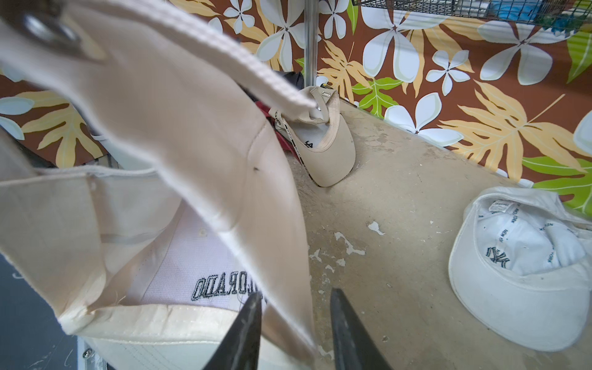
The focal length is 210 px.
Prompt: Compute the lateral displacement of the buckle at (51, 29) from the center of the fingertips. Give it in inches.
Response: 2.2 to the left

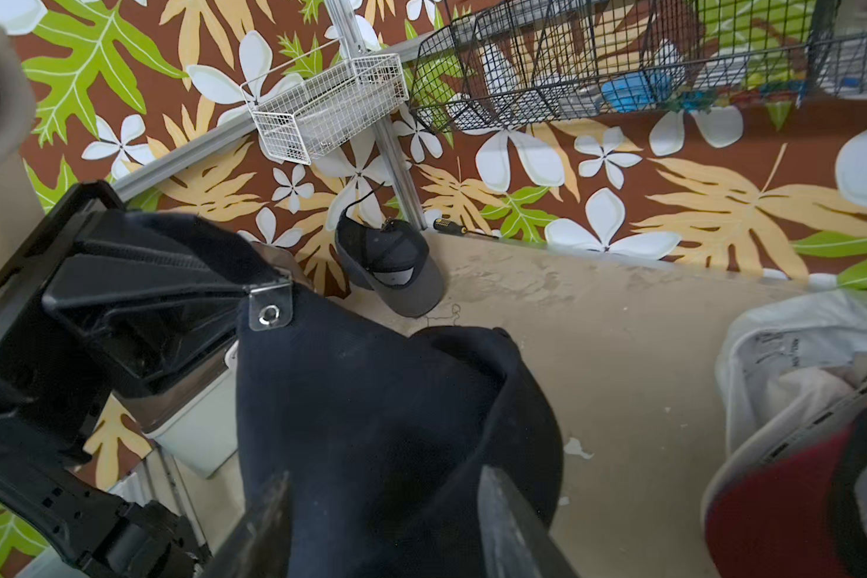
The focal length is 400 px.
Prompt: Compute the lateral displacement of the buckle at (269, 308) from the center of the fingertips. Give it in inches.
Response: 1.7 to the left

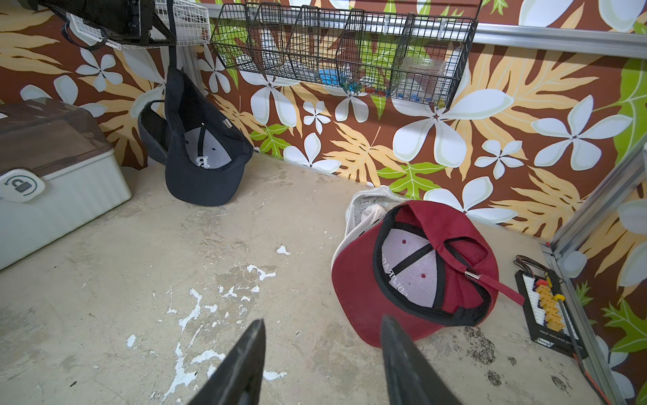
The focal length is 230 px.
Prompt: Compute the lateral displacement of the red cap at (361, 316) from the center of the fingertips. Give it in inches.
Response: 2.5 to the right

